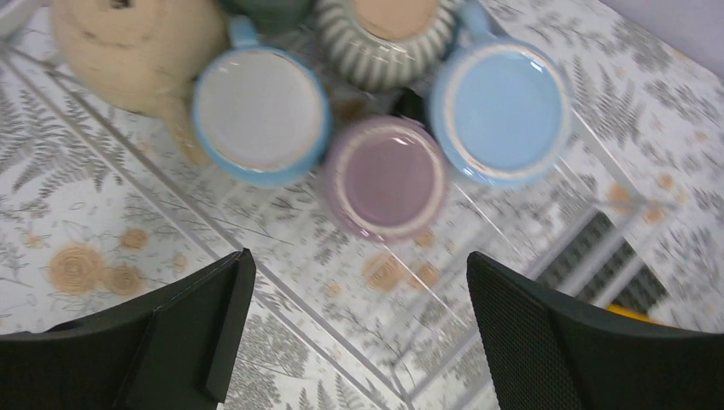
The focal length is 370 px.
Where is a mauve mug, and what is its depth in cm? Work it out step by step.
Location: (386, 175)
Endpoints: (324, 165), (447, 191)
Apparent span = √((447 − 324)² + (191 − 165)²) = 126 px
Actual span ≈ 8.1 cm
Depth = focal length × actual span / apparent span = 370 × 8.1 / 126 = 23.8 cm
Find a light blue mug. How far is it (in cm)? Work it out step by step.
Location: (501, 112)
Endpoints: (444, 67), (559, 157)
Apparent span = √((559 − 444)² + (157 − 67)²) = 146 px
Actual span ≈ 10.0 cm
Depth = focal length × actual span / apparent span = 370 × 10.0 / 146 = 25.3 cm
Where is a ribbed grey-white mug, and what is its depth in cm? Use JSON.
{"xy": [388, 38], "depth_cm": 24.1}
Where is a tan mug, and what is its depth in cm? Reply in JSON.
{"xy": [137, 51], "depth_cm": 20.7}
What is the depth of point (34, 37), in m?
0.316
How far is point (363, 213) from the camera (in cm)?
23.2
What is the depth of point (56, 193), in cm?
32.2
